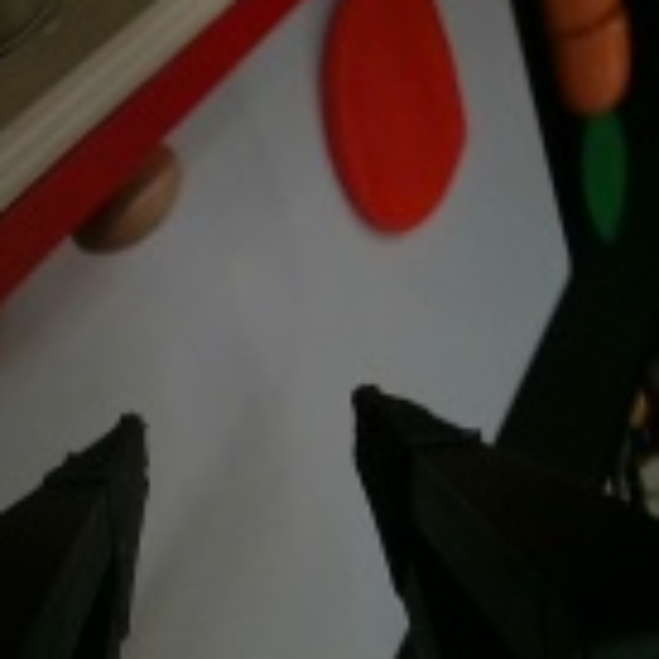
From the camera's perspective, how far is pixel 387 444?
0.422ft

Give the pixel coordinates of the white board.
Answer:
(247, 276)

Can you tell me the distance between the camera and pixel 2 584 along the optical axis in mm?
83

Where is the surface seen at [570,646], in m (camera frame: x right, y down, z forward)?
(0.024, 0.024, 0.079)

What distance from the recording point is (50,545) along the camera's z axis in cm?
9.1

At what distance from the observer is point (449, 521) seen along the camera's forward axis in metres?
0.11

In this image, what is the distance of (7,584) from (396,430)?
0.07 m

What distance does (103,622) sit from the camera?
0.11 meters

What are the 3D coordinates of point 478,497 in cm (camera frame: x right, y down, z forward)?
(1.9, 1.6, 10.2)

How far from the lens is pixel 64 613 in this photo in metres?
0.09

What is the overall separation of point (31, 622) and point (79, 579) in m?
0.02

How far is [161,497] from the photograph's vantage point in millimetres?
220

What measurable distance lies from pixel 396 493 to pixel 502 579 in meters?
0.04

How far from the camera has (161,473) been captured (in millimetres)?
219
